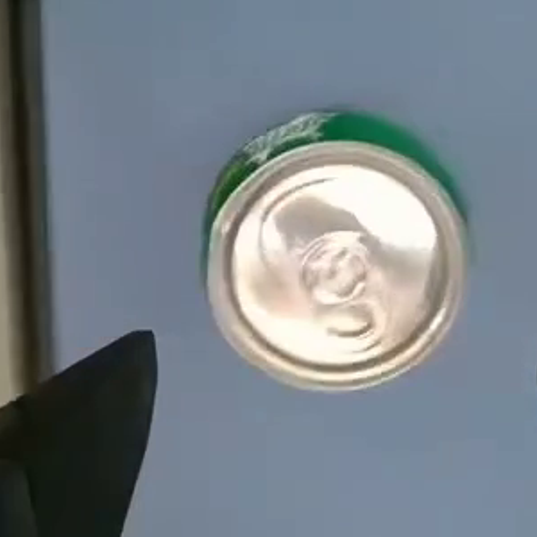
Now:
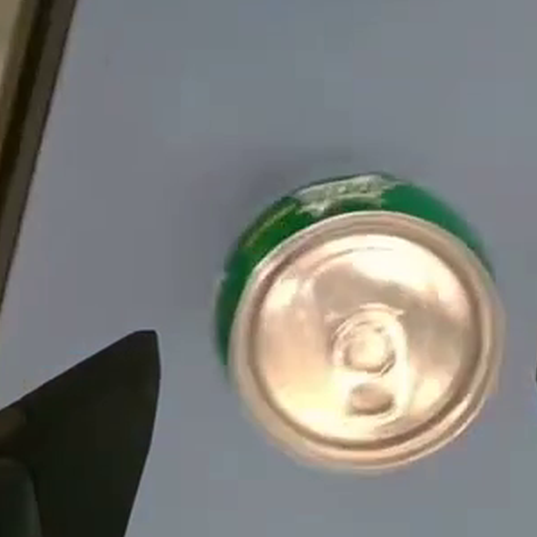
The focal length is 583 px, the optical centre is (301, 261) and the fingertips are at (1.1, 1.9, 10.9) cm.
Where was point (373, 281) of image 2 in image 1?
[329, 210]
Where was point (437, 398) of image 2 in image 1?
[413, 312]
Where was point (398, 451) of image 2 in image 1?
[385, 369]
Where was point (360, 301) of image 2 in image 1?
[322, 229]
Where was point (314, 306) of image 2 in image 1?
[279, 241]
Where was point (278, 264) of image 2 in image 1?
[238, 209]
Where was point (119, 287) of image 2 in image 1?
[146, 279]
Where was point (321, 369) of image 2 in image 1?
[296, 298]
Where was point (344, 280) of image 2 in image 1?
[302, 213]
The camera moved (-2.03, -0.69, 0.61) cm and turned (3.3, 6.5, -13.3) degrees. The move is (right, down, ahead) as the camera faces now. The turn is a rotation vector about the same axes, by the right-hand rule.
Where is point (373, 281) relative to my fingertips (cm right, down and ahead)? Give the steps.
Match in image 1: (329, 210)
Lens distortion: small
With the camera's turn undone = (329, 210) rotated by (-3.3, -6.5, 13.3) degrees = (270, 244)
Parallax in x = 270 - 373 = -103 px
Pixels from centre = 270 - 301 = -31 px
Depth = (focal length · move right - pixels from centre · move ahead) / parallax = (583 · (-2.03) - (-31) · 0.61) / (-103) = (-1183.49 - (-18.91)) / (-103) = -1164.58 / (-103) = 11.3 cm
Right of the camera = (x - centre x) · depth / focal length = (373 - 301) · 11.3 / 583 = 1.4 cm
Down from the camera = (y - centre y) · depth / focal length = (281 - 261) · 11.3 / 583 = 0.4 cm
From the fingertips = (right, down, depth) - fingertips = (1.4, 0.4, 11.3) - (1.1, 1.9, 10.9) = (0.3, -1.5, 0.4) cm
Is that point where the fingertips would close? maybe
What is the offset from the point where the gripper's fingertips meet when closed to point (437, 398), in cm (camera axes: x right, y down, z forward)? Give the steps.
Match in image 1: (413, 312)
Lens distortion: small
With the camera's turn undone = (413, 312) rotated by (-3.3, -6.5, 13.3) degrees = (328, 362)
Parallax in x = 328 - 437 = -109 px
Pixels from centre = 328 - 301 = 27 px
Depth = (focal length · move right - pixels from centre · move ahead) / parallax = (583 · (-2.03) - 27 · 0.61) / (-109) = (-1183.49 - 16.47) / (-109) = -1199.96 / (-109) = 11.0 cm
Right of the camera = (x - centre x) · depth / focal length = (437 - 301) · 11.0 / 583 = 2.6 cm
Down from the camera = (y - centre y) · depth / focal length = (398 - 261) · 11.0 / 583 = 2.6 cm
From the fingertips = (right, down, depth) - fingertips = (2.6, 2.6, 11.0) - (1.1, 1.9, 10.9) = (1.5, 0.7, 0.1) cm
Is that point where the fingertips would close? yes
